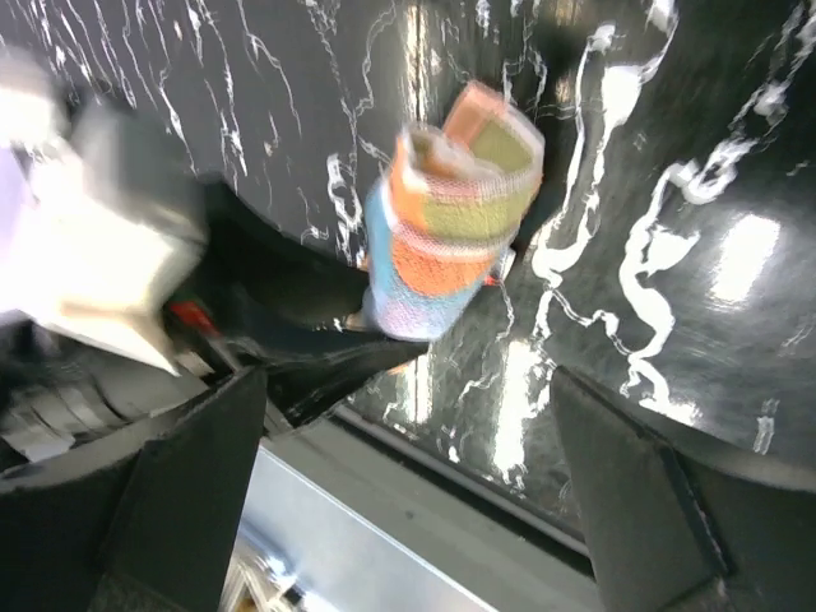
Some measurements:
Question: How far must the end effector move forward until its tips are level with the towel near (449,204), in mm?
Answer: 59 mm

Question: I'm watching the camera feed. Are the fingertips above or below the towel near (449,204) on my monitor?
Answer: Below

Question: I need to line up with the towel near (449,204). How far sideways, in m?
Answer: Right 0.015 m

